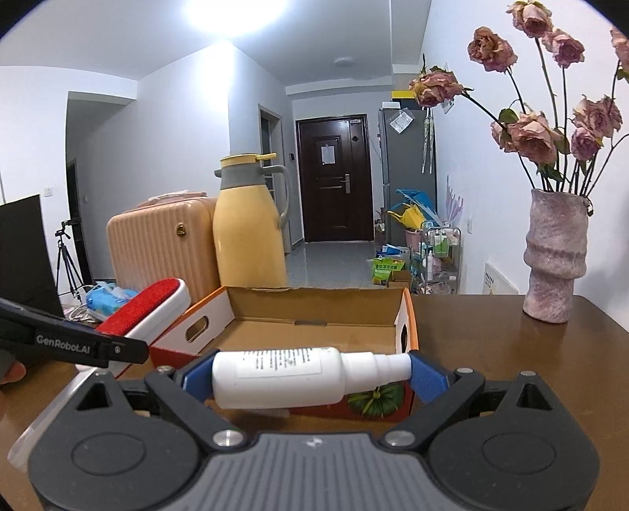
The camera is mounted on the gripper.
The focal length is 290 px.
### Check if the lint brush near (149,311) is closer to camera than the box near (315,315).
yes

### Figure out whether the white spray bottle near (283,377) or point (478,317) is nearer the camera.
The white spray bottle near (283,377) is closer.

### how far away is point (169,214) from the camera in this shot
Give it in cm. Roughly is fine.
Around 54 centimetres.

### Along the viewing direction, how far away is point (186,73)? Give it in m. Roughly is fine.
Roughly 2.36 metres from the viewpoint.

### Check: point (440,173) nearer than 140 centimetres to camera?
no

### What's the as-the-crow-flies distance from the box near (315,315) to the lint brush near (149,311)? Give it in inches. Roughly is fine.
About 13 inches apart.

